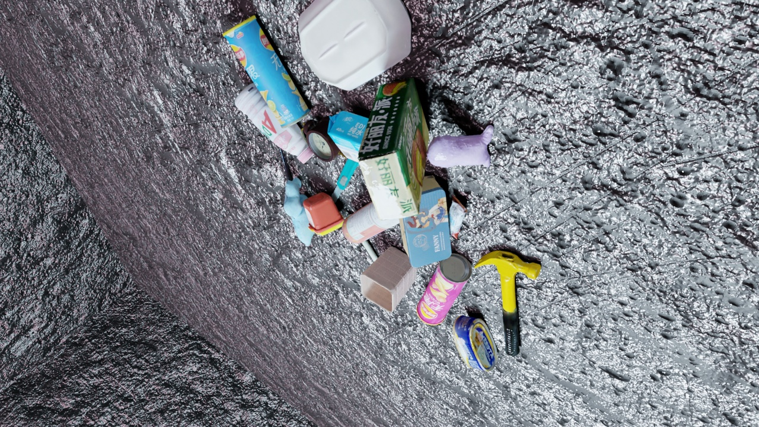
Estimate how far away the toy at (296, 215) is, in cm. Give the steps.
Edges: (294, 177), (307, 246)
Real size ≈ 17.1 cm
Apparent size = √((307 - 294)² + (246 - 177)²) = 70 px
Focal length ≈ 540 px
Distance = focal length × real size / apparent size = 540 × 17.1 / 70 = 131.9 cm
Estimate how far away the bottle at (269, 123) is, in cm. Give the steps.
Edges: (240, 92), (310, 158)
Real size ≈ 20.8 cm
Apparent size = √((310 - 240)² + (158 - 92)²) = 96 px
Distance = focal length × real size / apparent size = 540 × 20.8 / 96 = 117.0 cm
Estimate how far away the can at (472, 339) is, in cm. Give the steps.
Edges: (464, 315), (484, 370)
Real size ≈ 13.3 cm
Apparent size = √((484 - 464)² + (370 - 315)²) = 59 px
Distance = focal length × real size / apparent size = 540 × 13.3 / 59 = 121.7 cm
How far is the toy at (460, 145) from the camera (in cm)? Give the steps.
Edges: (428, 147), (488, 145)
Real size ≈ 9.6 cm
Apparent size = √((488 - 428)² + (147 - 145)²) = 60 px
Distance = focal length × real size / apparent size = 540 × 9.6 / 60 = 86.4 cm
